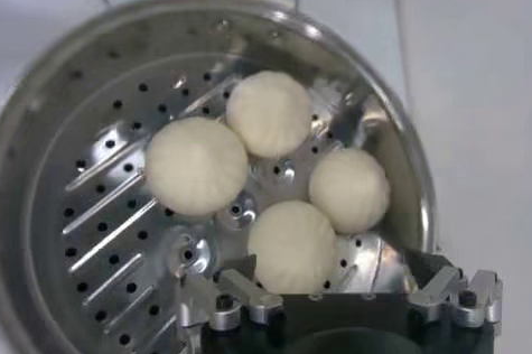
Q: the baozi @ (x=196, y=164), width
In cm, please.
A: 7.4 cm
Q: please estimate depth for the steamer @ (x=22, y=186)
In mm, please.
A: 237 mm
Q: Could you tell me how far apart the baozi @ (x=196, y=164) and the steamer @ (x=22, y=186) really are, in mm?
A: 110 mm
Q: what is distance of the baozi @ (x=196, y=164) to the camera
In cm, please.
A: 25.8 cm
